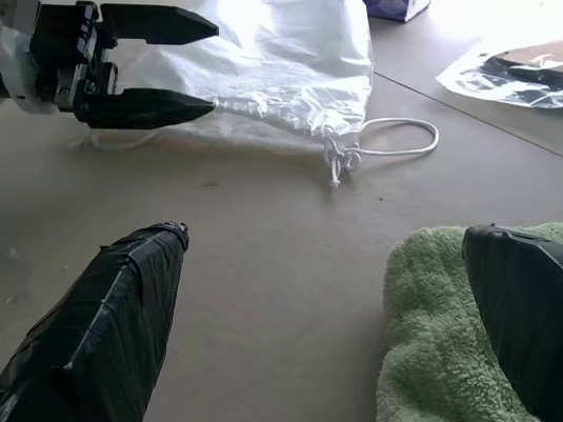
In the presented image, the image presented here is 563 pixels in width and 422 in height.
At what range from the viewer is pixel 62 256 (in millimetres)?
207

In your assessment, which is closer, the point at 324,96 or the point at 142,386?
the point at 142,386

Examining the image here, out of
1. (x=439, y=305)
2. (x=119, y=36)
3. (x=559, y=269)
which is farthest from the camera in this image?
(x=119, y=36)

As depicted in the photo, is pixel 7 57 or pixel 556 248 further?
pixel 7 57

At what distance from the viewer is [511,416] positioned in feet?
0.376

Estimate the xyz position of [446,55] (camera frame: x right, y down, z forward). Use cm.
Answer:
(16.1, -15.1, 39.9)

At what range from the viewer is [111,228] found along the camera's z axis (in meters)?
0.221

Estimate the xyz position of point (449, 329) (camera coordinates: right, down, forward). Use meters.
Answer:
(0.054, 0.038, 0.133)

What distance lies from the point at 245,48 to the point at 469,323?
305 millimetres

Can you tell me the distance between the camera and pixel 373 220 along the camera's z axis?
22.7cm

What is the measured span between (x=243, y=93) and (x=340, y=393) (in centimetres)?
21.7

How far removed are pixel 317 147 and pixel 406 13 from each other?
28.1cm

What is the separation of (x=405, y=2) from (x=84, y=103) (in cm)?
36.9

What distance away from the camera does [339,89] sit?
30.4 centimetres

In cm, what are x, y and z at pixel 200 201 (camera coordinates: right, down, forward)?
(-4.6, -0.5, 23.8)

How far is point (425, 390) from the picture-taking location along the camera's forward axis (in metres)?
0.126

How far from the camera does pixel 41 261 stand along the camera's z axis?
20.5 cm

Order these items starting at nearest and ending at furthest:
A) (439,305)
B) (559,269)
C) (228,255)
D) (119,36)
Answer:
(559,269) → (439,305) → (228,255) → (119,36)

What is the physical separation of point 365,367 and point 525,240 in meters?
0.102

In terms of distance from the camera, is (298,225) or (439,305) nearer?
(439,305)

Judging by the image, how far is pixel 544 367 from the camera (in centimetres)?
6.9

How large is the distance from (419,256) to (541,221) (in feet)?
0.363

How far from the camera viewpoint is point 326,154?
266 millimetres
